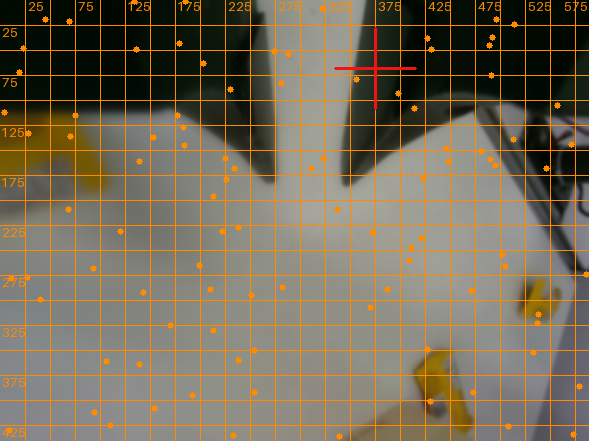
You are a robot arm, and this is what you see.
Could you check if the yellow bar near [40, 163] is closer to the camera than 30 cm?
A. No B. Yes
B.
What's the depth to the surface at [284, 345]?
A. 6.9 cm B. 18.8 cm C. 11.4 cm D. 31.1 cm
D.
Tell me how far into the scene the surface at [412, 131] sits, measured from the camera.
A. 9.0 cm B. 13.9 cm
A.
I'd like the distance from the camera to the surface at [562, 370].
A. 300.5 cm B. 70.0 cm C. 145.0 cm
B.
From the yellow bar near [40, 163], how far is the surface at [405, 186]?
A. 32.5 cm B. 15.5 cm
A.
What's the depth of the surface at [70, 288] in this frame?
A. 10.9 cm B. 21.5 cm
B.
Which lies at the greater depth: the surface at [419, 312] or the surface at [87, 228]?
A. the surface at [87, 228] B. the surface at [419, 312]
B.
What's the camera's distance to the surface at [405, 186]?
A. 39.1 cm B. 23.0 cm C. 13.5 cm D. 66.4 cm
A.
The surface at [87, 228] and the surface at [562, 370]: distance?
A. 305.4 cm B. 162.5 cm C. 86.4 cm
C.
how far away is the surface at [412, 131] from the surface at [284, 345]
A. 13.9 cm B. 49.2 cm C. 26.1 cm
C.
